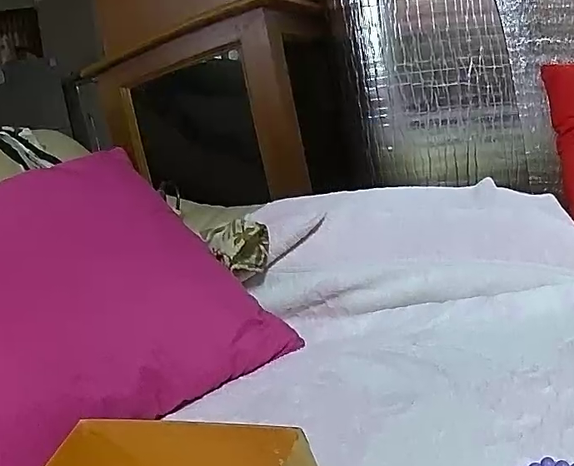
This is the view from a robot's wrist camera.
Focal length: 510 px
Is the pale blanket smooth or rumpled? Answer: The pale blanket is rumpled, with folds across it.
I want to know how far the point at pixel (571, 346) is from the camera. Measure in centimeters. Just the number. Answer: 37.8
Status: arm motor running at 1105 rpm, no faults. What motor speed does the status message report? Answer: 1105 rpm
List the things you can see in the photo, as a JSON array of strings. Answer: ["pink cushion", "pale blanket", "wooden furniture with dark panels", "shiny silver sheet", "red object at the right edge", "orange-yellow object at the bottom", "patterned cloth", "purple bumpy object in the bottom right corner"]
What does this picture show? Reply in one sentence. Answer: It shows a bright pink cushion resting on a rumpled pale blanket, with wooden furniture and a shiny silver, quilted-looking sheet behind it.
